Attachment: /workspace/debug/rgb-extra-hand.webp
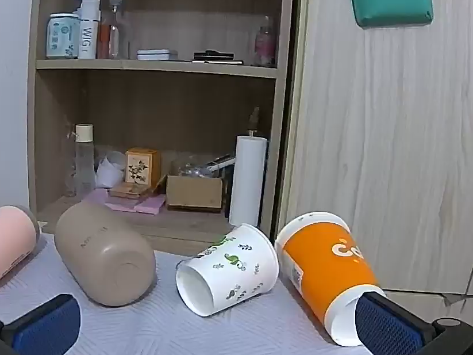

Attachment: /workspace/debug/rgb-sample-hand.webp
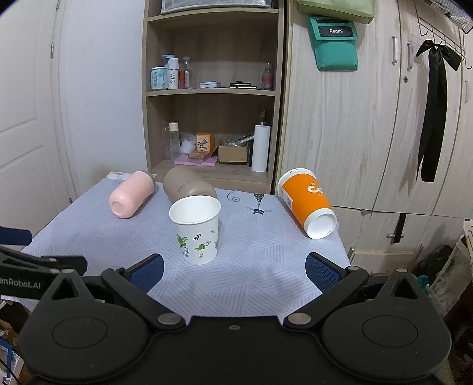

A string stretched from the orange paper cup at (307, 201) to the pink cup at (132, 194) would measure 32.4 cm.
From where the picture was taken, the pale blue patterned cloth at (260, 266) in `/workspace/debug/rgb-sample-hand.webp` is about 31.3 cm away.
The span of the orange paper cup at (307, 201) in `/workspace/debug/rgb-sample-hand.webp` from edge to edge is 7.0 cm.
